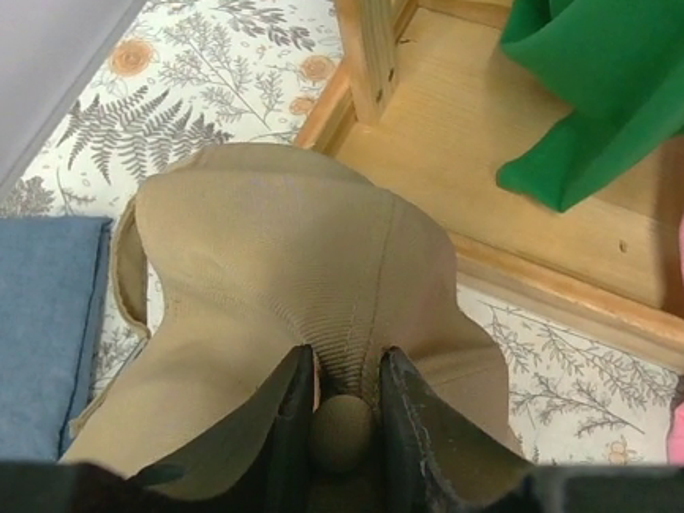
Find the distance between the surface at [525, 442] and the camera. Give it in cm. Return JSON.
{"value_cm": 40.1}
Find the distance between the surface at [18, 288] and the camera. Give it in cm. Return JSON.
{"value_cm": 46.2}
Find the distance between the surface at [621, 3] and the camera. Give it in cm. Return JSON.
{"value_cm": 25.9}
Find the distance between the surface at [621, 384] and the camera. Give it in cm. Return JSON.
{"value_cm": 40.7}
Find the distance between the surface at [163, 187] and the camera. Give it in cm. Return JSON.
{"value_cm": 18.5}
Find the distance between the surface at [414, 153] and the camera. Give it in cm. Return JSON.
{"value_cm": 48.9}
